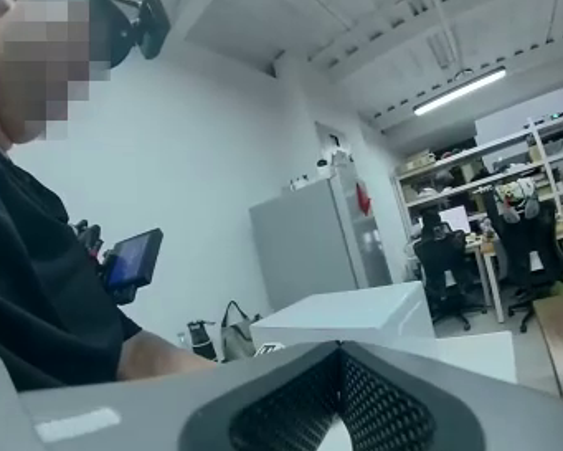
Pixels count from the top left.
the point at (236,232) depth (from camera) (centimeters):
145.7
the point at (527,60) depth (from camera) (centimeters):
183.4
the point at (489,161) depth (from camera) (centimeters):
336.6
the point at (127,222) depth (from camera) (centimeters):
109.1
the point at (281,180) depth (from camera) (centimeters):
180.2
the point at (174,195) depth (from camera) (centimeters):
126.4
